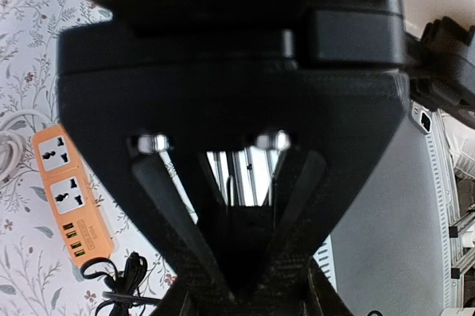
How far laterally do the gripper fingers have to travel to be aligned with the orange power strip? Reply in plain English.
Should be 19.3 cm to the left.
